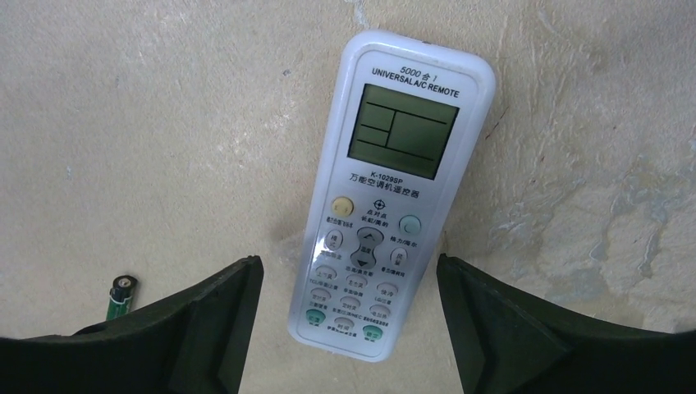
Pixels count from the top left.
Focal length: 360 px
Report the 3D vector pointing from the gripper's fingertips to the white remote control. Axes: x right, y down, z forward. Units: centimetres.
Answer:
2.0, -6.0, -3.7
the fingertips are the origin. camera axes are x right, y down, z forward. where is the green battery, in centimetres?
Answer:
-11.5, 1.9, 2.9
